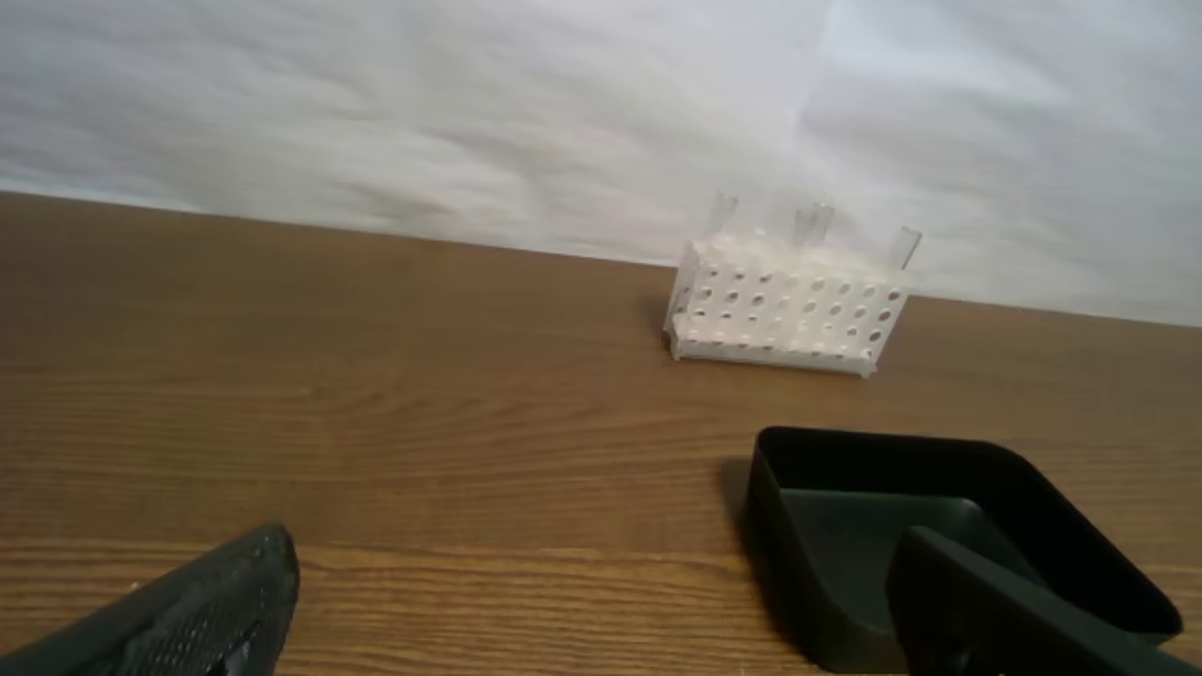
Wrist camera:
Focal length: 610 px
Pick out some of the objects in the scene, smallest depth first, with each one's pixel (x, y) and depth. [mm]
1. black plastic tray: [832, 509], 369 mm
2. white perforated basket: [733, 299], 475 mm

